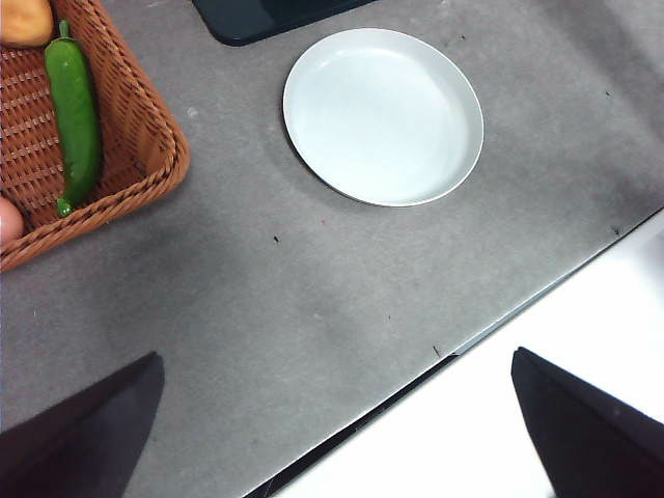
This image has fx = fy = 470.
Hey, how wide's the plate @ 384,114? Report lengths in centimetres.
18.8
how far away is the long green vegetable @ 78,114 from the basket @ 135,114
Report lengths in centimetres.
4.6
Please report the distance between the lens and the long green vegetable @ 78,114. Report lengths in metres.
0.355
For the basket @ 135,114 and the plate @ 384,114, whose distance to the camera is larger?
plate
